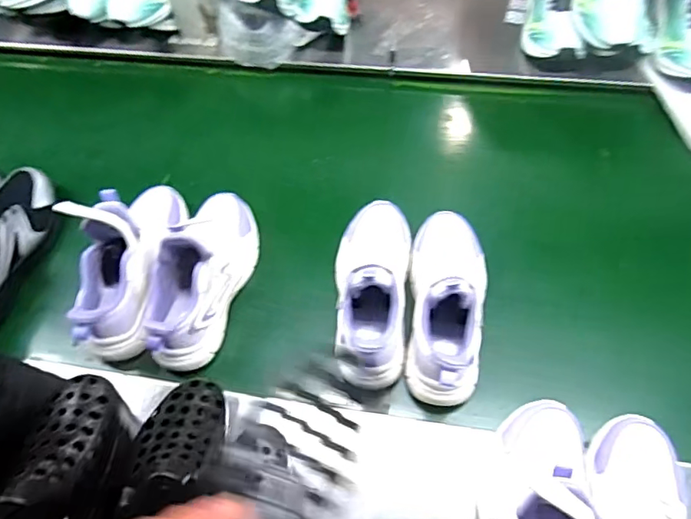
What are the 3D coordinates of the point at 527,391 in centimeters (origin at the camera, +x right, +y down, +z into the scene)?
(27.2, 19.7, 79.9)

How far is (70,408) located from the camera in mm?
470

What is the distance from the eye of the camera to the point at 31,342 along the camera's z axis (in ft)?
2.53

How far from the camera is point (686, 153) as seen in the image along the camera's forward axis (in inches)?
30.59

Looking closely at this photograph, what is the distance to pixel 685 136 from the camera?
78.4cm

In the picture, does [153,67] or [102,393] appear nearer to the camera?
[102,393]

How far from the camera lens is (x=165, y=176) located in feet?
2.75

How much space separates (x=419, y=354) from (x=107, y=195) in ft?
1.36

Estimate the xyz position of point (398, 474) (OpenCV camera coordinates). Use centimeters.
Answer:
(5.6, 22.6, 55.9)

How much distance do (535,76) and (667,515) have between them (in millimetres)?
672

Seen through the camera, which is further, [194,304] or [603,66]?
[603,66]

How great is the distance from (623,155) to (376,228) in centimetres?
40.4

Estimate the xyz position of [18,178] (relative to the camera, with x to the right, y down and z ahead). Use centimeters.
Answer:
(-48.2, -12.0, 78.7)

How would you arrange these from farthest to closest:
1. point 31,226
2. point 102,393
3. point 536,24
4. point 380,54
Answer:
point 380,54 > point 536,24 > point 31,226 > point 102,393

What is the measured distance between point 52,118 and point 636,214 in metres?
0.95

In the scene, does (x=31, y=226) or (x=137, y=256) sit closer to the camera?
(x=137, y=256)

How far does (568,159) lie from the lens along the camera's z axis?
835mm

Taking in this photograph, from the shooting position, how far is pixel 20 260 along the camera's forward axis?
0.73 metres

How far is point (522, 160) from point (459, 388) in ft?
1.41

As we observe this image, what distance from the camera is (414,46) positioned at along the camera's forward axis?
87.4cm

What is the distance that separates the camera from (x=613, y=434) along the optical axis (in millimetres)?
530

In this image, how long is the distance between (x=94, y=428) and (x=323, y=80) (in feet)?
2.41

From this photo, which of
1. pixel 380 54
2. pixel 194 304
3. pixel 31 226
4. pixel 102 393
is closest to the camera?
pixel 102 393
